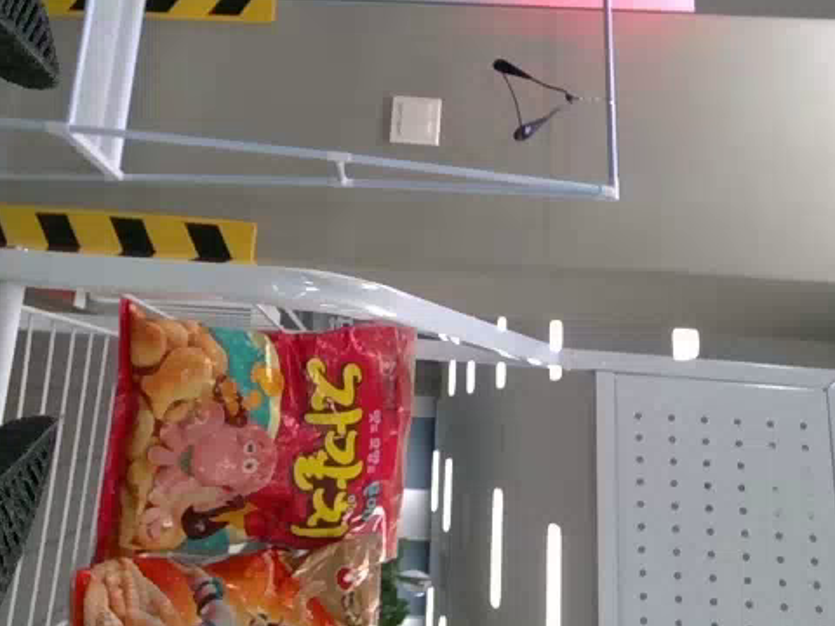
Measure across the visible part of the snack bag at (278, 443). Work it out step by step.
Physical span ≈ 21.0 cm
Opposite edges: (112, 430), (404, 454)
Span in pixels = √((404 - 112)² + (454 - 430)²) = 293 px
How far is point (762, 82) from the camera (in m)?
1.672
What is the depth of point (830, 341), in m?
2.089
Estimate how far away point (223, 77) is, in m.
1.763
